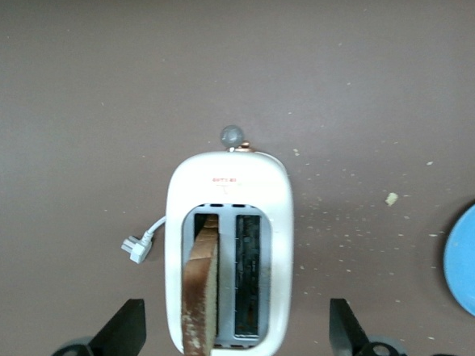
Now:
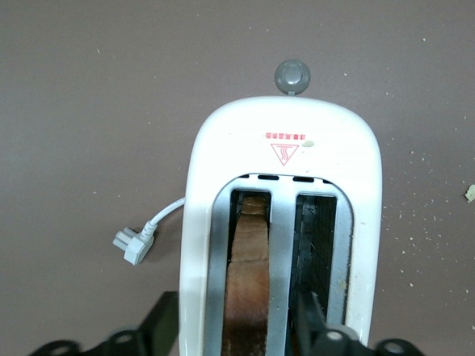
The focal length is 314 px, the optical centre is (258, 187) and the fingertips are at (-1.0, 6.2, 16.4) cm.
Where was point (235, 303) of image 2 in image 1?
[187, 282]
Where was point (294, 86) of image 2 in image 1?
[233, 143]
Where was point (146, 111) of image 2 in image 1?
[140, 148]
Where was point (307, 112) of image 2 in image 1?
[238, 163]
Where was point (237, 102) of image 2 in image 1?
[195, 158]
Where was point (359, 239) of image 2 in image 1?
[275, 242]
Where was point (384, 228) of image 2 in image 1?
[325, 229]
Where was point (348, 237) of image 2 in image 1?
[269, 241]
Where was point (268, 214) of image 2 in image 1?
[218, 228]
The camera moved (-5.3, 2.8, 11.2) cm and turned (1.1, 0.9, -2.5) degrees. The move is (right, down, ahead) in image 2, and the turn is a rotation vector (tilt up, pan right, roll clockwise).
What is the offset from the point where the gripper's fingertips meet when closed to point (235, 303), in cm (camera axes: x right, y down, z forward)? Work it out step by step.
Match in image 1: (187, 282)
Lens distortion: small
Corrected for the turn = (187, 282) rotated by (-1.1, -0.9, 2.5) degrees = (177, 286)
Shift in x = 177 − 235 = -58 px
Pixels from centre = 177 − 258 = -81 px
Depth = (focal length × move right − pixels from centre × move ahead) / shift = (314 × (-5.3) − (-81) × 11.2) / (-58) = (-1664.2 − (-907.2)) / (-58) = -757 / (-58) = 13.1 cm
Right of the camera = (x − centre x) × depth / focal length = (235 − 258) × 13.1 / 314 = -1.0 cm
Down from the camera = (y − centre y) × depth / focal length = (303 − 187) × 13.1 / 314 = 4.8 cm
Offset = (right, down, depth) − fingertips = (-1.0, 4.8, 13.1) − (-1.0, 6.2, 16.4) = (0.0, -1.4, -3.3) cm
Between the fingers? maybe
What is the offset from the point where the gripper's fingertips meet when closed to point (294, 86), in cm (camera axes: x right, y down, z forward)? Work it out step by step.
Match in image 1: (233, 143)
Lens distortion: small
Corrected for the turn = (233, 143) rotated by (-1.1, -0.9, 2.5) degrees = (230, 148)
Shift in x = 230 − 294 = -64 px
Pixels from centre = 230 − 258 = -28 px
Depth = (focal length × move right − pixels from centre × move ahead) / shift = (314 × (-5.3) − (-28) × 11.2) / (-64) = (-1664.2 − (-313.6)) / (-64) = -1350.6 / (-64) = 21.1 cm
Right of the camera = (x − centre x) × depth / focal length = (294 − 258) × 21.1 / 314 = 2.4 cm
Down from the camera = (y − centre y) × depth / focal length = (86 − 187) × 21.1 / 314 = -6.8 cm
Offset = (right, down, depth) − fingertips = (2.4, -6.8, 21.1) − (-1.0, 6.2, 16.4) = (3.4, -13.0, 4.7) cm
Between the fingers? no
